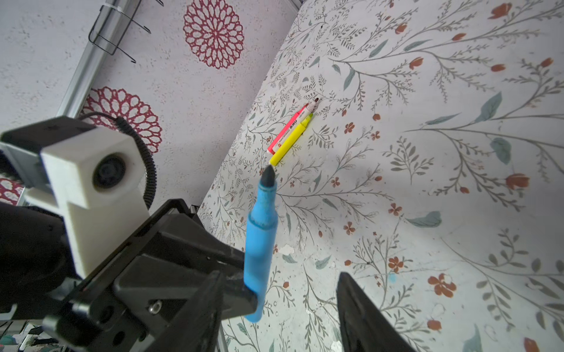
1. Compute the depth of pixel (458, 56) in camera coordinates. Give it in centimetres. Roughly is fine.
21 cm
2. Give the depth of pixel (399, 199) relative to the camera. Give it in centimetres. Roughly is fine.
21 cm
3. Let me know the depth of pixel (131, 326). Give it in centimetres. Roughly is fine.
13 cm
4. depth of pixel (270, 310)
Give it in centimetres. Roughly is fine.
28 cm
